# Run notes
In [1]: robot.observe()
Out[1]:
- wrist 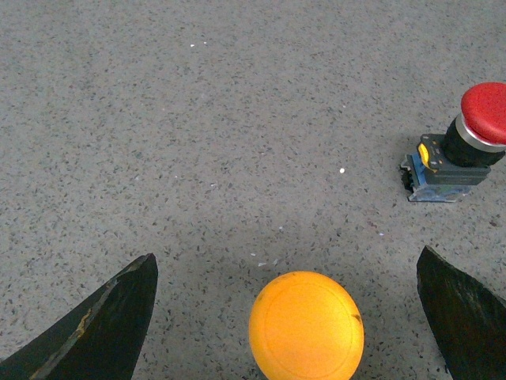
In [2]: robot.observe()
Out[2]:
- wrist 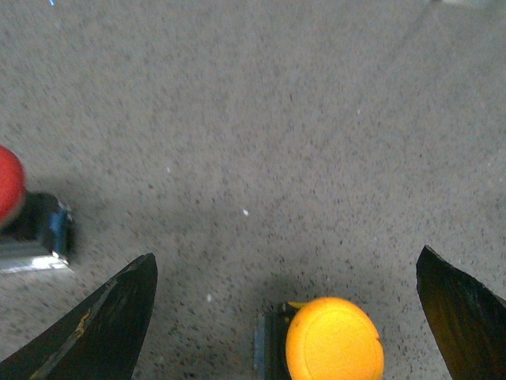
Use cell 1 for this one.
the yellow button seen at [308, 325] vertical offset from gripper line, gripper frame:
Down by 1.4 centimeters
